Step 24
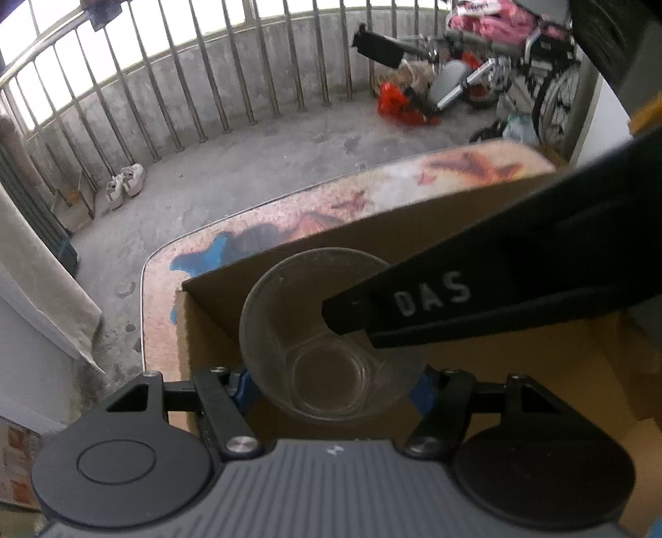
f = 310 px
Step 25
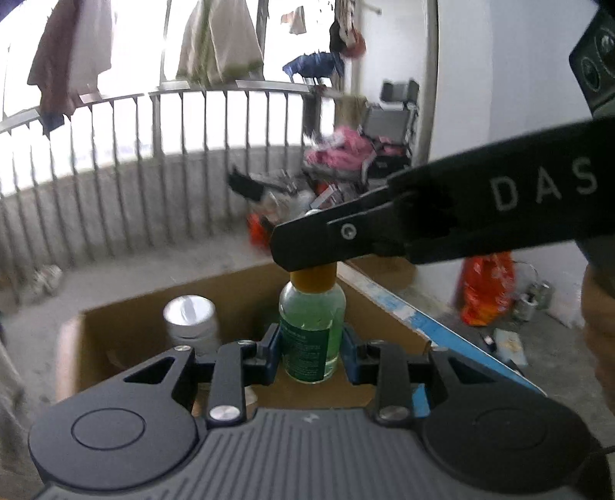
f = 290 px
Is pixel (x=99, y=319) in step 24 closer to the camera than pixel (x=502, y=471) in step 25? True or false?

false

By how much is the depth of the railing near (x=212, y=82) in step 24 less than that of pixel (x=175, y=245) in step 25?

48.2 cm

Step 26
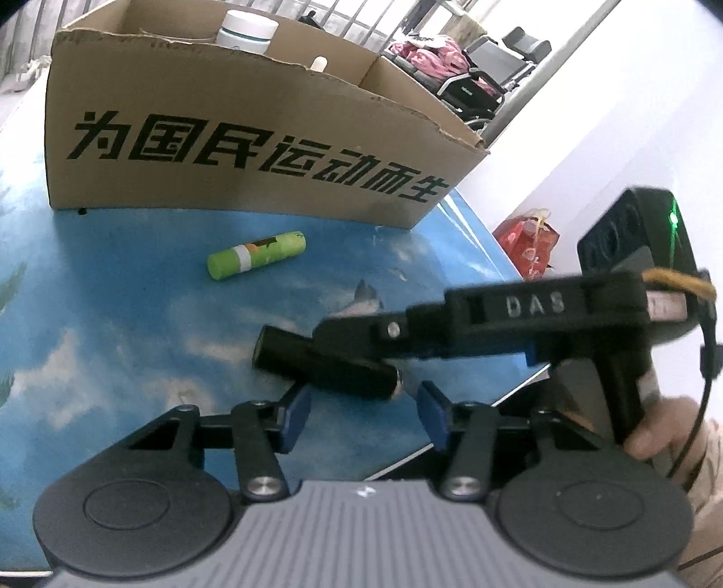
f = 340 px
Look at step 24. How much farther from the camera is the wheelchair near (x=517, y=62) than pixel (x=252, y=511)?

73.4 cm

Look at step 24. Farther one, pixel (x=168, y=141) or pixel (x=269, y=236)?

pixel (x=168, y=141)

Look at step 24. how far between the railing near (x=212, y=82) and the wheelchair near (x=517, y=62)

148.4 cm

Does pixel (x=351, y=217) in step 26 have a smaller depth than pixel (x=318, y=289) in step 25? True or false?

false

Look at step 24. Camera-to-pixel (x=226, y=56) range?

124.2 cm

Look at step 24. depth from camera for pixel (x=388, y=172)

34.8 cm

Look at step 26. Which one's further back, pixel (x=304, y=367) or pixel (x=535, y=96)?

pixel (x=535, y=96)

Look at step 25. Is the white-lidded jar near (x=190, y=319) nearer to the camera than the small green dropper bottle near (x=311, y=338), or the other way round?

the small green dropper bottle

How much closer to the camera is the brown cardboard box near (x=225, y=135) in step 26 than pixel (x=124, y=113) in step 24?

108.8 cm

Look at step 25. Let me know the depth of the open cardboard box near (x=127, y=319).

29.5 cm

